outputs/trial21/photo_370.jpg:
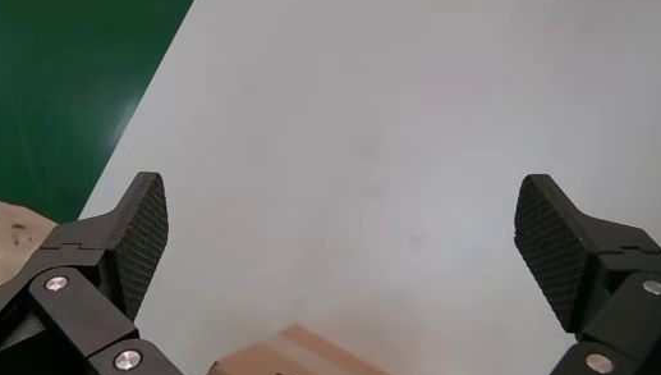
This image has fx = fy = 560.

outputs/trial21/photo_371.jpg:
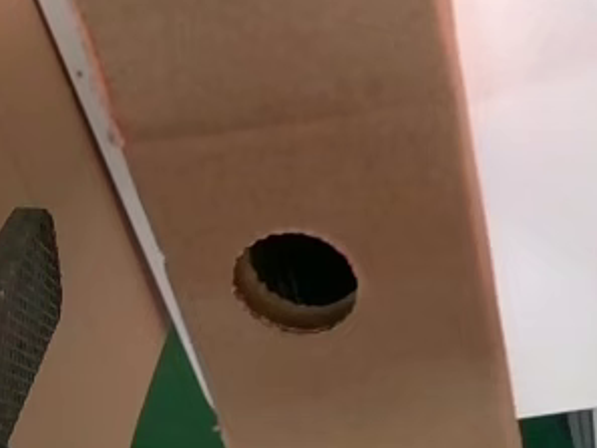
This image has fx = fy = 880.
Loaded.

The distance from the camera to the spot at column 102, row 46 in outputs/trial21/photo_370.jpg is 0.518 m.
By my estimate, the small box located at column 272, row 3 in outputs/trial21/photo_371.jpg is 0.123 m from the camera.
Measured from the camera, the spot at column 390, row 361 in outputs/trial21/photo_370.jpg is 0.490 m away.
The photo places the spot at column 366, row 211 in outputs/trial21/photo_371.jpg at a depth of 0.142 m.
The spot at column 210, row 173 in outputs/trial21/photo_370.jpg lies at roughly 0.502 m from the camera.
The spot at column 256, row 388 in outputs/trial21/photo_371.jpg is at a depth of 0.168 m.
